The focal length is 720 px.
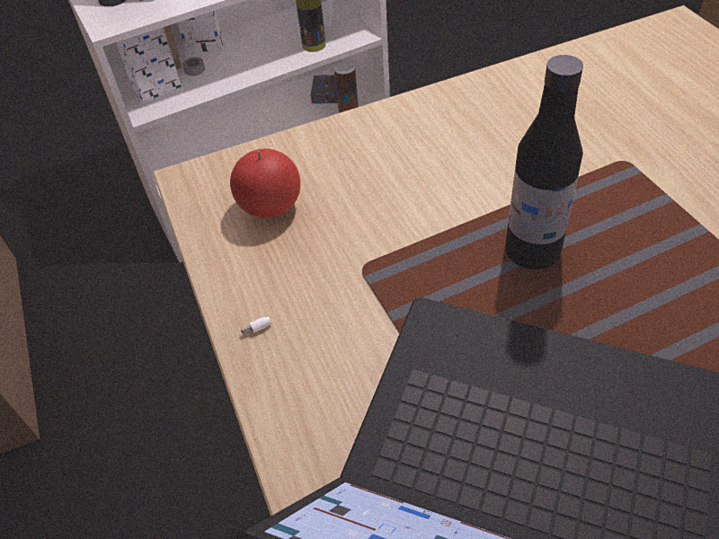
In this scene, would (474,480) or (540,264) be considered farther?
(540,264)

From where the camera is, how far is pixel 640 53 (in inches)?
39.45

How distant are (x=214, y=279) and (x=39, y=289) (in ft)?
4.148

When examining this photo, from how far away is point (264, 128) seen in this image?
186.3 centimetres

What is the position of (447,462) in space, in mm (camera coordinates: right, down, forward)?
(75, 165, 612)

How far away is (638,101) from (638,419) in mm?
482

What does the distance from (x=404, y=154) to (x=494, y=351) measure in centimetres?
31.7

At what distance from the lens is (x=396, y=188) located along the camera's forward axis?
2.815ft

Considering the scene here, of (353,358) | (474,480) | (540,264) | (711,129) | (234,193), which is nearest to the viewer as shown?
(474,480)

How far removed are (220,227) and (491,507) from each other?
44.1 centimetres

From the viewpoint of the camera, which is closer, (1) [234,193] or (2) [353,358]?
(2) [353,358]

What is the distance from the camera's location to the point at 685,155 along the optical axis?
86.1cm

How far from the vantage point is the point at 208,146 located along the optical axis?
5.999 ft

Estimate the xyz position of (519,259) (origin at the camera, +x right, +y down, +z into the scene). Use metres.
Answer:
(0.169, -0.011, 0.757)

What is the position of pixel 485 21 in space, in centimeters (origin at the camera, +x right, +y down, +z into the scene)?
(44.8, -88.1, 253.9)

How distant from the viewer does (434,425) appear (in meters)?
0.635

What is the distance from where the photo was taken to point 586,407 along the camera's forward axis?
0.637 metres

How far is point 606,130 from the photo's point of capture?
90.0cm

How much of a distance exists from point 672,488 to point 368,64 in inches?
57.98

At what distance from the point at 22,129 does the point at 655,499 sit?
2.268 metres

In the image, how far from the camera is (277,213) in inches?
31.95

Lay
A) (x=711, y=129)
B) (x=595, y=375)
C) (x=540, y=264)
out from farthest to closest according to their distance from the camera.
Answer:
(x=711, y=129)
(x=540, y=264)
(x=595, y=375)
